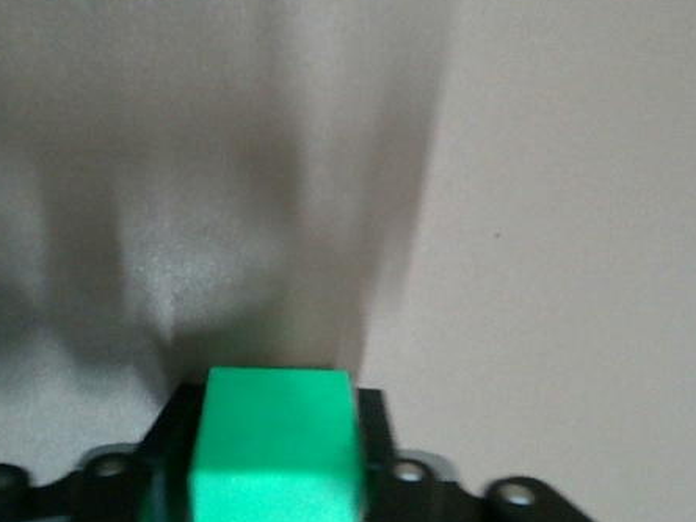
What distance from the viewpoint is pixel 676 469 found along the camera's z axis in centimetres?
22.7

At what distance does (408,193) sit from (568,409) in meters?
0.097

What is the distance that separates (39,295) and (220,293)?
0.041 meters

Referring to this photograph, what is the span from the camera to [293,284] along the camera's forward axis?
15.1 centimetres

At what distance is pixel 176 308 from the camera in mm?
145

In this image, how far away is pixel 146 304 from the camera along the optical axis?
143mm

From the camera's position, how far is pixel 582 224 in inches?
6.53

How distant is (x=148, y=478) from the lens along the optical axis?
0.391ft

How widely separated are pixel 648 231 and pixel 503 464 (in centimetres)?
8.6

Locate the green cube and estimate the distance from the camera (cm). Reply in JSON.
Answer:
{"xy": [273, 499], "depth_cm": 12.5}

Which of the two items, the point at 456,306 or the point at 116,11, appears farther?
the point at 456,306

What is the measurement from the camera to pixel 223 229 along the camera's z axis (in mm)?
140

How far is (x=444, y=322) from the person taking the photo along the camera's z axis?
0.169 metres

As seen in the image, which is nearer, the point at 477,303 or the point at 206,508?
the point at 206,508

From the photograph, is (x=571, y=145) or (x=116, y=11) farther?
(x=571, y=145)

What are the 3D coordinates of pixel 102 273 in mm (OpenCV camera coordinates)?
(-56, 3, 137)

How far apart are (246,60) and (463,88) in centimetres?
5.0

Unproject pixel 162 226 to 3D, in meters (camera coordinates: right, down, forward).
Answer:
(-0.042, -0.008, 0.135)
